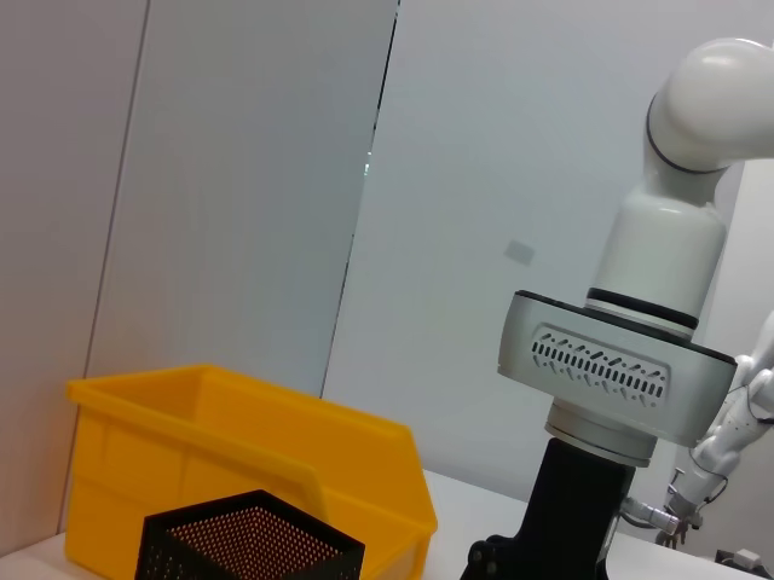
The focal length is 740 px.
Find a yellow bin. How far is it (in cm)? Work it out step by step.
Pixel: (167, 440)
Edges: (73, 473), (422, 473)
Size in pixels = 422 - 73 = 349 px
True size ≈ 22.9 cm
Depth = focal length · true size / size in pixels = 740 · 22.9 / 349 = 48.6 cm
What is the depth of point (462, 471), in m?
0.853
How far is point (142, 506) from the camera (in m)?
0.457
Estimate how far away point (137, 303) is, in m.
0.553
